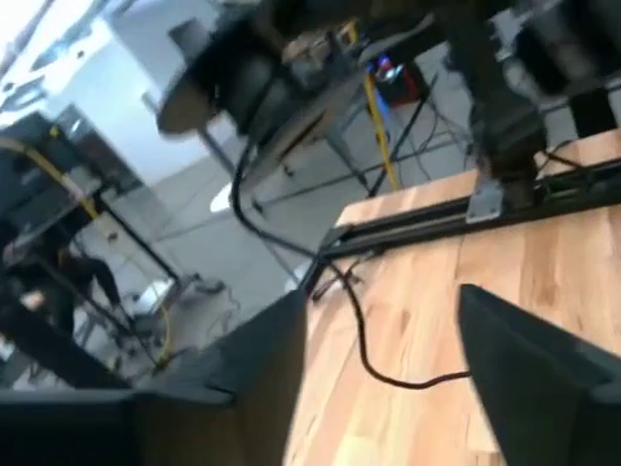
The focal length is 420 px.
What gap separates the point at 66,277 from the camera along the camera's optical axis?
8.794ft

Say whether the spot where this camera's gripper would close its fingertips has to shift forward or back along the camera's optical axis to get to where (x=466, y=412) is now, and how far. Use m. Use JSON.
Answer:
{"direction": "forward", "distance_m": 0.289}

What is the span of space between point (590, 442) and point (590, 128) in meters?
0.98

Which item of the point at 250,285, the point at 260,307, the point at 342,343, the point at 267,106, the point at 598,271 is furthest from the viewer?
the point at 250,285

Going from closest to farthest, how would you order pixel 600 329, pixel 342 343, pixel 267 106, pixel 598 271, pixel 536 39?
1. pixel 267 106
2. pixel 536 39
3. pixel 600 329
4. pixel 598 271
5. pixel 342 343

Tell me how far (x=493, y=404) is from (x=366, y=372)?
456 millimetres

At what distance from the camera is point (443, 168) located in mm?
2308

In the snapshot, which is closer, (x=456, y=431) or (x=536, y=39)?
(x=536, y=39)

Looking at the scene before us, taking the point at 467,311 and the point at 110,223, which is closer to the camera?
the point at 467,311

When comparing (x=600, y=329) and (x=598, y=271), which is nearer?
(x=600, y=329)

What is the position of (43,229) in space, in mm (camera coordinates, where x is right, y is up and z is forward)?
(-1444, 17, 2397)

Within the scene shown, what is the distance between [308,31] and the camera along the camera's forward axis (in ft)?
0.48

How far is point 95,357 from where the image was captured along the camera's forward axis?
182.3 cm

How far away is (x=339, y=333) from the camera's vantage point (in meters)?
0.60

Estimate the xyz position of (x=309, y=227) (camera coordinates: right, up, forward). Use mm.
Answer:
(4, 38, 2807)

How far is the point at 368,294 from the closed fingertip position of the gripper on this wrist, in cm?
53.8

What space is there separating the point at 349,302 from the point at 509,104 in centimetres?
35.7

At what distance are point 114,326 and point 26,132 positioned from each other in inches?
50.44

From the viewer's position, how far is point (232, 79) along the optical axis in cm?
13.2

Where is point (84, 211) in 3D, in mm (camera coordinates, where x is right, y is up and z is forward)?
(-1317, 124, 2575)

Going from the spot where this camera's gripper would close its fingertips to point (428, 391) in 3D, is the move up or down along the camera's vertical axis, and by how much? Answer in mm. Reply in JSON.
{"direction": "down", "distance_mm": 151}

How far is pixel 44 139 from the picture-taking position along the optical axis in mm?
2379

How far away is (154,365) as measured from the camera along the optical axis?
2518mm

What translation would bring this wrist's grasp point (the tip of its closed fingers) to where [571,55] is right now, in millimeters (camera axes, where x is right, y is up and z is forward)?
(78, 87, 41)

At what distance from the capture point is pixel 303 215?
3041 mm

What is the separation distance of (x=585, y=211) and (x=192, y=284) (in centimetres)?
272.2

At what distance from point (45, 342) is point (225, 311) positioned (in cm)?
101.5
